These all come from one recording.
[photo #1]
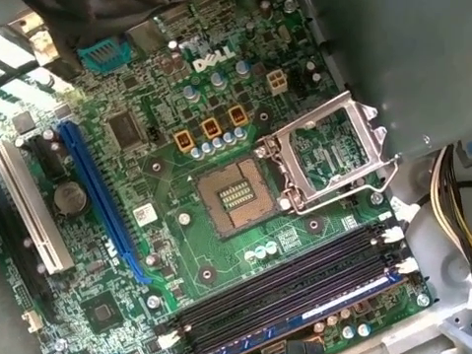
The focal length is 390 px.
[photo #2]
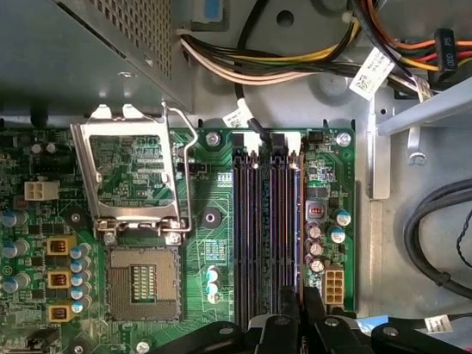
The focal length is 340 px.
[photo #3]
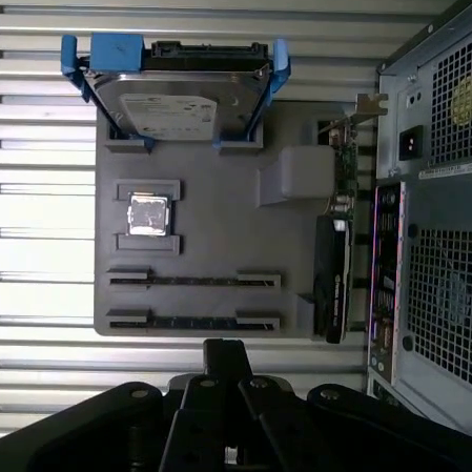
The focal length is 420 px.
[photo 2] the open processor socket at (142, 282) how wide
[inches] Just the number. 1.5
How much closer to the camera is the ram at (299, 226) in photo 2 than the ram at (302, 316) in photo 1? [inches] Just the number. 1.7
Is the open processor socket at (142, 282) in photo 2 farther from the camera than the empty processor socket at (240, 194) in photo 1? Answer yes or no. No.
